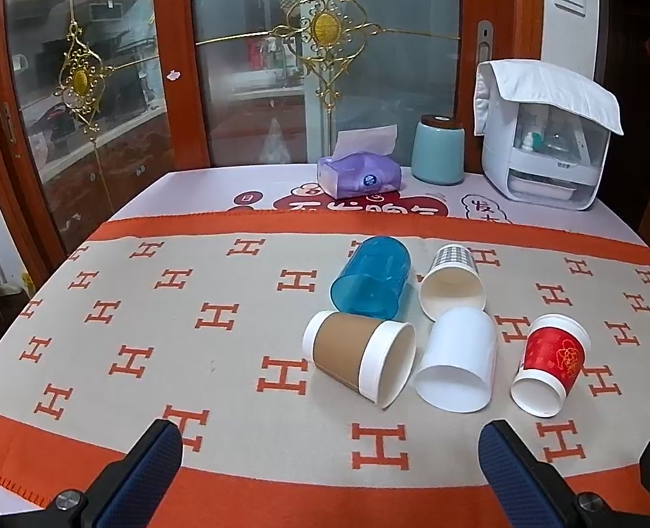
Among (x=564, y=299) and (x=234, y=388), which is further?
(x=564, y=299)

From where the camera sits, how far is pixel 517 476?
0.073 metres

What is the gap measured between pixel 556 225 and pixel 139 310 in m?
0.708

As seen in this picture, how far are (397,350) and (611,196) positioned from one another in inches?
118.45

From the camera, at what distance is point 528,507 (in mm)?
64

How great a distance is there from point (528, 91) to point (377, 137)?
29.5 centimetres

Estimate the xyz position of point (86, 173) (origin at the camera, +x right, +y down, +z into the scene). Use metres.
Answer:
(-1.065, -0.454, 1.357)

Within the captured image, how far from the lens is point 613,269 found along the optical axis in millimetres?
472

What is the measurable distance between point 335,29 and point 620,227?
755 mm

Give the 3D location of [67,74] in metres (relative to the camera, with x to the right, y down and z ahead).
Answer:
(-0.719, -0.578, 0.737)

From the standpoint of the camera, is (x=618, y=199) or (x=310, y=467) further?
(x=618, y=199)

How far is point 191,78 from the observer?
736 mm

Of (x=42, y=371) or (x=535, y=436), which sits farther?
(x=42, y=371)

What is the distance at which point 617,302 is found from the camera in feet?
1.327

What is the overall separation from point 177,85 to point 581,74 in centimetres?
95.6

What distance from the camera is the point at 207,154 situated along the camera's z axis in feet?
2.799

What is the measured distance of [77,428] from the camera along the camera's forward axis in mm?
267

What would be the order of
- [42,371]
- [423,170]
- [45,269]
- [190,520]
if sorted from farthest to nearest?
[45,269] > [423,170] > [42,371] > [190,520]

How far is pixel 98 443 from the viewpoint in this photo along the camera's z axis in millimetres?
256

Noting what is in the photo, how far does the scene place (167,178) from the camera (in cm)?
82.2

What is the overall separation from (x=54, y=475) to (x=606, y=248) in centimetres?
86.2

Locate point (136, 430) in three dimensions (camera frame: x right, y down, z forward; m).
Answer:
(-0.172, 0.144, 0.271)

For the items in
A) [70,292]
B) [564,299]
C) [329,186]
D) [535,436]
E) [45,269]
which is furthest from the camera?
[45,269]
